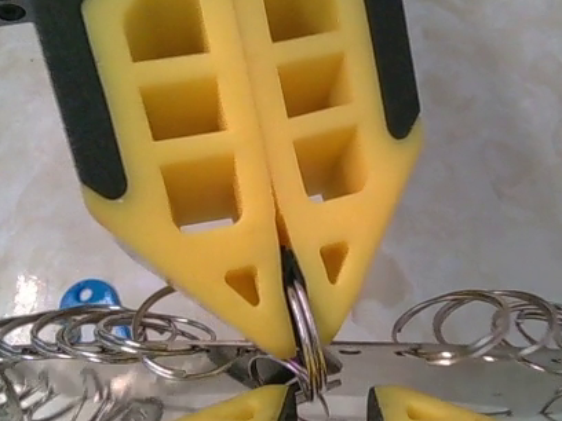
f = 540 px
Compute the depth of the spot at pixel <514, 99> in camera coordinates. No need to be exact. 28 cm
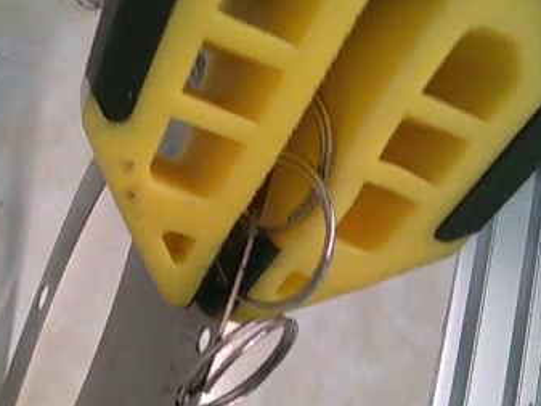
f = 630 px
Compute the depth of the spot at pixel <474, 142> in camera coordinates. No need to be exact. 9 cm
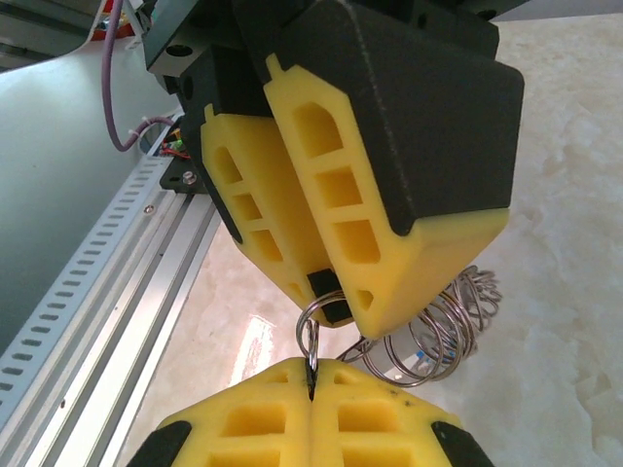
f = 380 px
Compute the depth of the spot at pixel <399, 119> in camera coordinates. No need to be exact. 6 cm
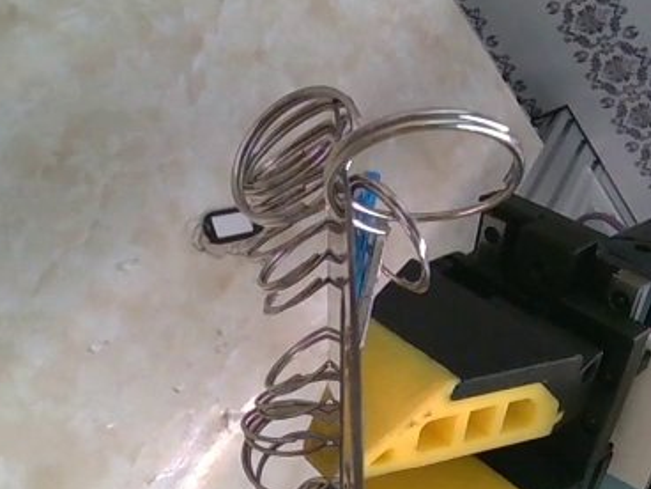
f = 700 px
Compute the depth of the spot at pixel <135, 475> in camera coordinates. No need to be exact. 39 cm
